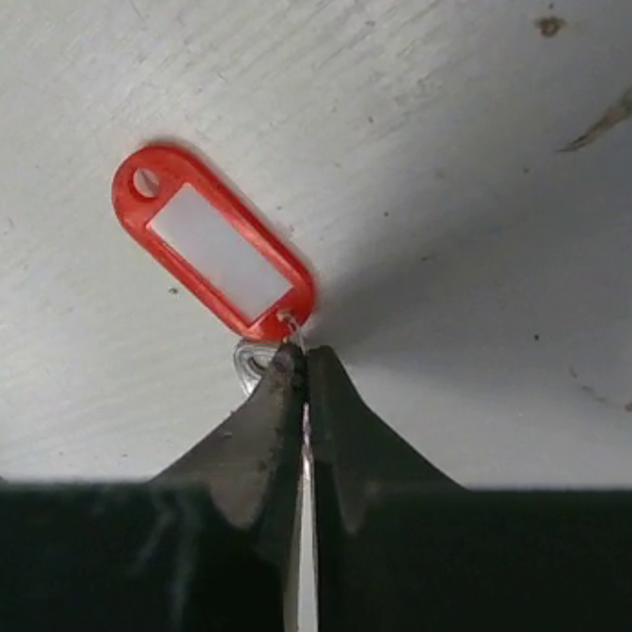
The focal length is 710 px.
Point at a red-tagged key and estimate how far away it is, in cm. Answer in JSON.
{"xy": [172, 205], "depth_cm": 14.7}
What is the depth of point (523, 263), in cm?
12.3
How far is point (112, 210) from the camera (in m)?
0.155
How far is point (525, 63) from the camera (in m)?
0.105
